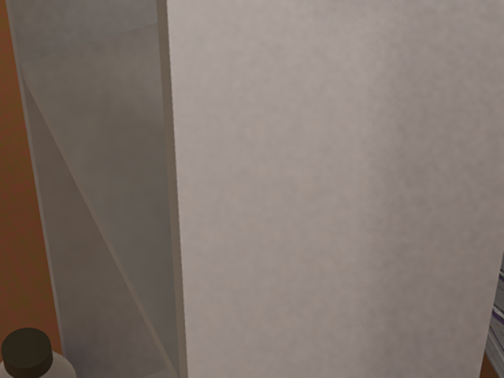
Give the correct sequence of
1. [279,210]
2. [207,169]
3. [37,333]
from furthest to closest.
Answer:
[37,333]
[279,210]
[207,169]

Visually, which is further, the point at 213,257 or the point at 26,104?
the point at 26,104

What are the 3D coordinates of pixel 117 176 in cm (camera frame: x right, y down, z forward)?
(-6.5, -0.6, 74.0)

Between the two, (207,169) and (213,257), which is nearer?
(207,169)

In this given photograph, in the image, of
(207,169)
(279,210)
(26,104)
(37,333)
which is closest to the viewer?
(207,169)

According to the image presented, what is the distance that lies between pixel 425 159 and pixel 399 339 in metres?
0.120

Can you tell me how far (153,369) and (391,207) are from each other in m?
0.460

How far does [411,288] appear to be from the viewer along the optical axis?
665 millimetres

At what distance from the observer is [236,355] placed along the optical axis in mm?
644

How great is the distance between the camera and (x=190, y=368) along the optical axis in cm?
63.6

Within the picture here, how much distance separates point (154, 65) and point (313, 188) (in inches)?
9.02

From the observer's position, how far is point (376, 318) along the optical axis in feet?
2.201

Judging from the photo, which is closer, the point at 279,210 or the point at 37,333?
the point at 279,210

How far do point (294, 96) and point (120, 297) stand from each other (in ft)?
1.481

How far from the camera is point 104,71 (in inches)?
31.07

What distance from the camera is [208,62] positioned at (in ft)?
1.676

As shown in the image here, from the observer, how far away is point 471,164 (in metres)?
0.618

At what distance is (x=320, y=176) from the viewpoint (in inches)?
22.87

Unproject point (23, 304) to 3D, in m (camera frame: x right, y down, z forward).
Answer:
(-0.165, 0.083, 1.099)

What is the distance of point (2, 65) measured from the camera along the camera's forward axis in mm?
1263

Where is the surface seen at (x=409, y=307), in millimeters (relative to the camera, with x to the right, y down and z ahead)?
(70, 53, 676)

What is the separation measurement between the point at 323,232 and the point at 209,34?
13.3cm

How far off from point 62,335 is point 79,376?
0.049 metres
